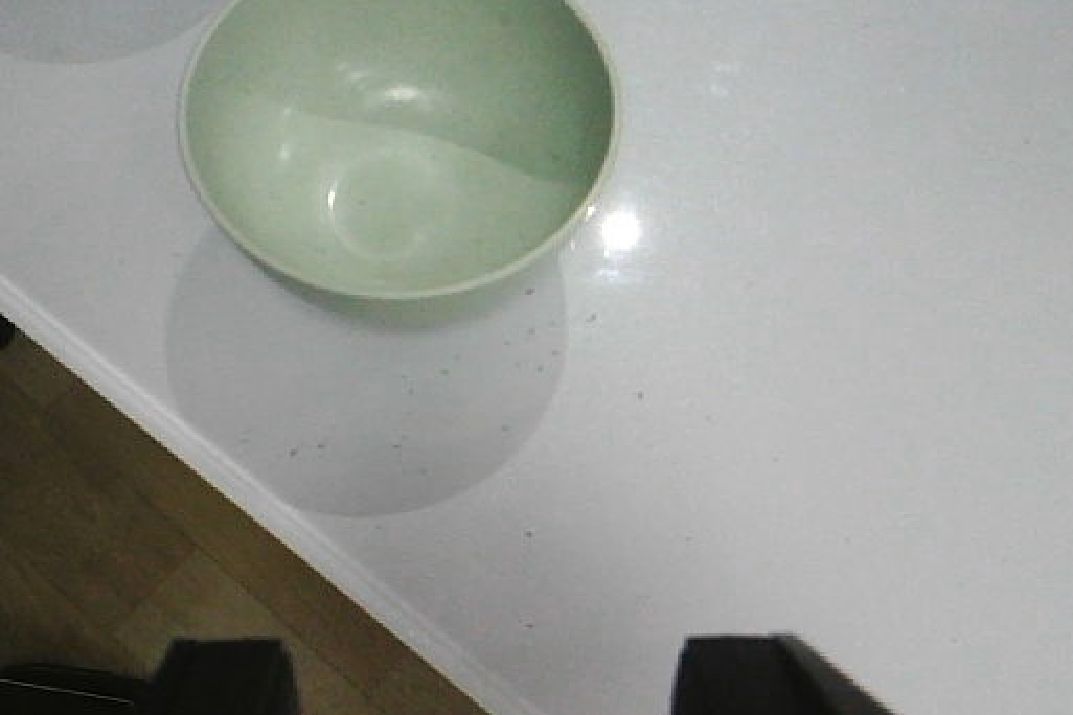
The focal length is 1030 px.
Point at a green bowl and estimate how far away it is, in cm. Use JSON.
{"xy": [400, 122], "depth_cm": 37.4}
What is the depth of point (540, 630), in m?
0.317
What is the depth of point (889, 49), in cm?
39.9
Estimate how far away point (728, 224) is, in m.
0.369
